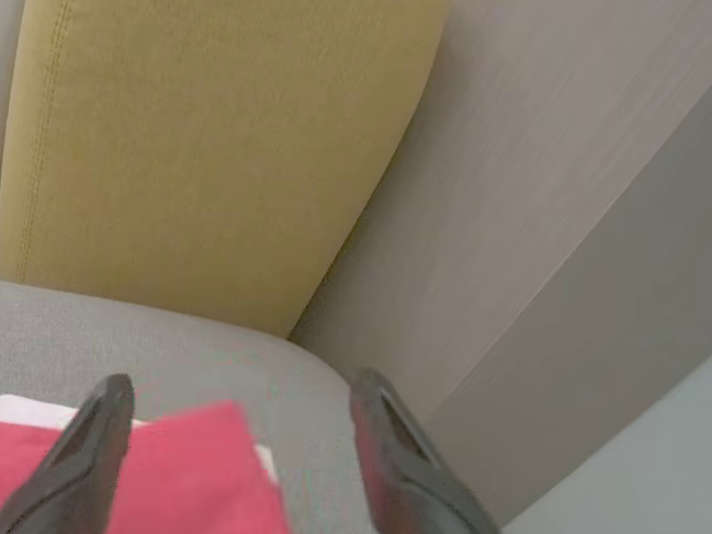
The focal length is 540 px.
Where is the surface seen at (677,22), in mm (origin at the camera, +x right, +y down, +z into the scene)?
(169, -130, 349)

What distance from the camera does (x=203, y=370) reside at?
35.8 centimetres

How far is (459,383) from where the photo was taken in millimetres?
414

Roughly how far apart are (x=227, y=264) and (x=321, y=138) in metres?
0.13

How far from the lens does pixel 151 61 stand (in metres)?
0.36

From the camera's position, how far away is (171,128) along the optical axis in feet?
1.28

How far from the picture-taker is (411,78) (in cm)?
45.7

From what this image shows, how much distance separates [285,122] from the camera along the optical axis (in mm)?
423

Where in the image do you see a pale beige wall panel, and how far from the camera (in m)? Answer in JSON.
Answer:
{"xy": [573, 183], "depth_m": 0.380}

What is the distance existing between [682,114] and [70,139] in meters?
0.37

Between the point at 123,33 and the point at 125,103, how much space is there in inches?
1.72

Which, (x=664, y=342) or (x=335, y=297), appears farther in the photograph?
(x=335, y=297)

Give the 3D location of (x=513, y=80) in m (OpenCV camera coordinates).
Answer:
(0.107, -0.129, 0.435)

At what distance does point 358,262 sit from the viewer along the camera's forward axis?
531mm

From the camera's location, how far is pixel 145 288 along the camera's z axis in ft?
1.49

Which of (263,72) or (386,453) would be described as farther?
(263,72)

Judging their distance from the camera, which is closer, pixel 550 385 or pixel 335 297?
pixel 550 385

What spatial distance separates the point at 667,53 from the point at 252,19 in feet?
0.79
